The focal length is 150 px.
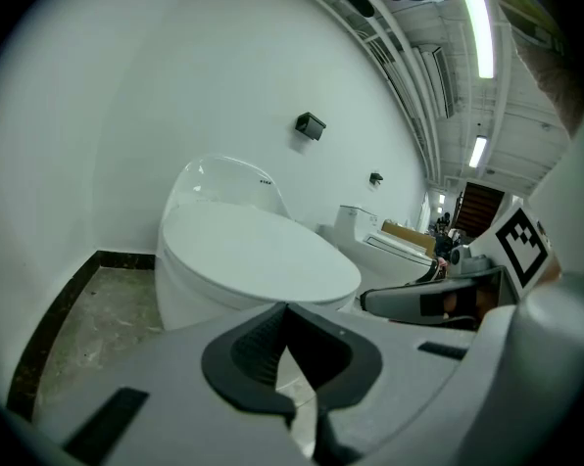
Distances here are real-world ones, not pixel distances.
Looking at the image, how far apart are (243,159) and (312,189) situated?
55.7 centimetres

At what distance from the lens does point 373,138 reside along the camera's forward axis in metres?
1.417

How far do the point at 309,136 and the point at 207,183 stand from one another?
740 millimetres

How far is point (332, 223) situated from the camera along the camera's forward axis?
54.11 inches

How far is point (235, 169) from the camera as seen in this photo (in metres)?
0.491

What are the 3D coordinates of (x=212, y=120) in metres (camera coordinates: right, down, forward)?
(-0.400, -0.571, 0.585)

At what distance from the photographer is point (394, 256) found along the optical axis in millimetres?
796

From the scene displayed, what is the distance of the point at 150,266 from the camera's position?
0.595 metres

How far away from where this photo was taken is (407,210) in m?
3.040

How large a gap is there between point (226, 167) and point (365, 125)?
62.46 inches

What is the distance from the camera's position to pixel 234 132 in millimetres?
672

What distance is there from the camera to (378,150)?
1.544 metres

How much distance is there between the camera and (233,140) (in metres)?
0.685

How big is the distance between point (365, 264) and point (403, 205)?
8.664 ft

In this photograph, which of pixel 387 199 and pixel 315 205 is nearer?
pixel 315 205

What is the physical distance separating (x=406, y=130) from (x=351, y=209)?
2.561 meters

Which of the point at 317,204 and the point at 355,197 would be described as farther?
the point at 355,197

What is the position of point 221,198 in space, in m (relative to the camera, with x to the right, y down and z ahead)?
(-0.240, -0.120, 0.472)

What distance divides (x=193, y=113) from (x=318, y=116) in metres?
0.847

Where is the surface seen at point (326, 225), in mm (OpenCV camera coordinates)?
(318, -67, 1332)

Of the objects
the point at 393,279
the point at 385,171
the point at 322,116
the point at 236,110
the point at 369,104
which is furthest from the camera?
the point at 385,171

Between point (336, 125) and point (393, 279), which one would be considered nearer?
point (393, 279)

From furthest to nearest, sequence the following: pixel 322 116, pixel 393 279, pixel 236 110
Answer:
1. pixel 322 116
2. pixel 393 279
3. pixel 236 110
